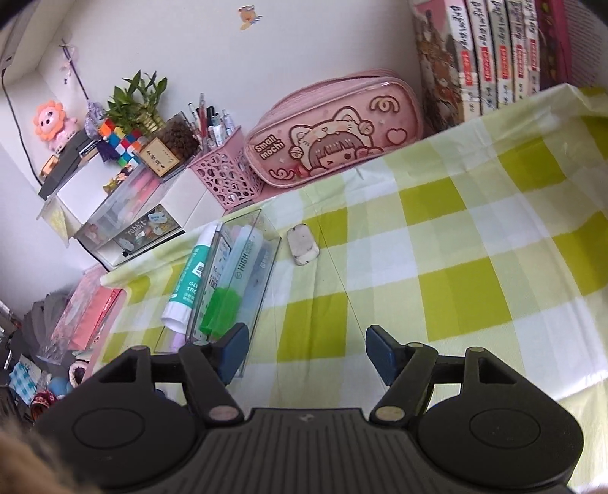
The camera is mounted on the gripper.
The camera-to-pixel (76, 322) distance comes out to 50.9 cm.
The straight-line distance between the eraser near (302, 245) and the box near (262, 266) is 4.4 cm.
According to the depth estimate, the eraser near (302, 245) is 27.2 cm from the camera.
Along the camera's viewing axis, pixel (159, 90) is 32.8 cm out.
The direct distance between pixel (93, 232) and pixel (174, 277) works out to 17.5 cm.
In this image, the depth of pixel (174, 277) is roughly 38.7 cm.
